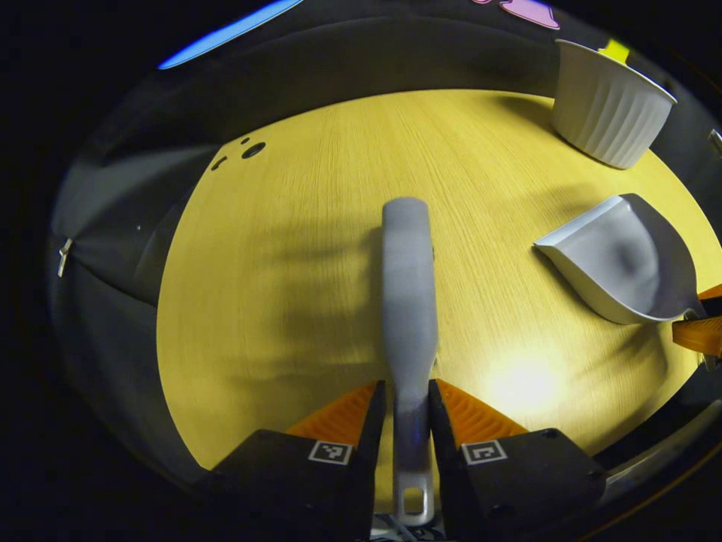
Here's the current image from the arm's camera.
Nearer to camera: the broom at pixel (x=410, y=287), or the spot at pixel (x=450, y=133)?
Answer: The broom at pixel (x=410, y=287) is closer.
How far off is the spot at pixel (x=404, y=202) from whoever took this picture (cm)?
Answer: Estimated at 16.1 cm.
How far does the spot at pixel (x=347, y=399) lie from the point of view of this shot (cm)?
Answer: Roughly 11.7 cm from the viewpoint.
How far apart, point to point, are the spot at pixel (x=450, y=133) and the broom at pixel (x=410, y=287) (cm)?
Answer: Estimated: 29.1 cm.
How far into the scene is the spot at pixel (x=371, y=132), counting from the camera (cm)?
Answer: Maybe 31.3 cm.
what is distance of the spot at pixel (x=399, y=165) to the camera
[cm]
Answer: Maybe 26.8 cm.
